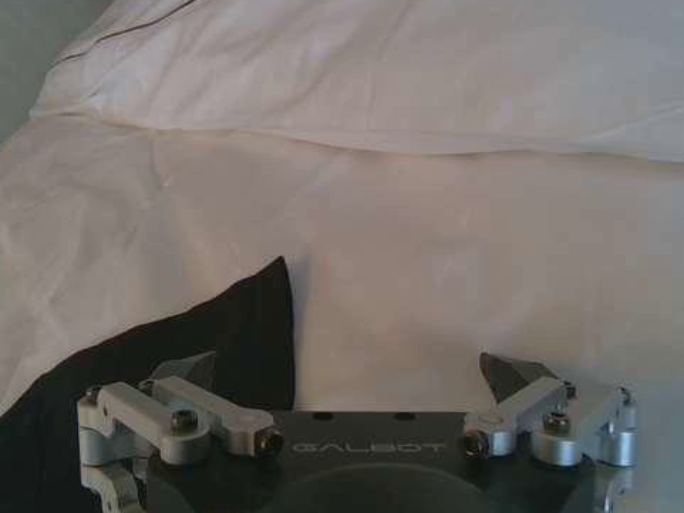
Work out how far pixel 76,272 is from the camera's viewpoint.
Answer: The depth is 48.2 centimetres.
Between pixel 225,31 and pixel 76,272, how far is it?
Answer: About 24.7 centimetres apart.
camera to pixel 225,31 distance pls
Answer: Pixel 225,31 sits about 46.7 centimetres away.
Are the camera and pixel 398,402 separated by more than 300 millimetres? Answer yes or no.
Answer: no
